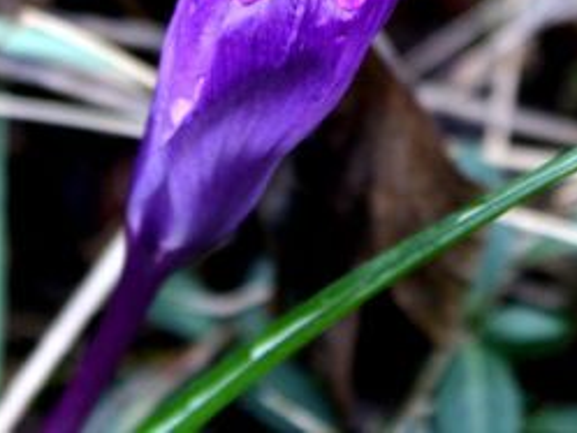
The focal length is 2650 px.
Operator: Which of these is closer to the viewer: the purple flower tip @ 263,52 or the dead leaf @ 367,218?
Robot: the purple flower tip
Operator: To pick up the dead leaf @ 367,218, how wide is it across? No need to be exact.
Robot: 19mm
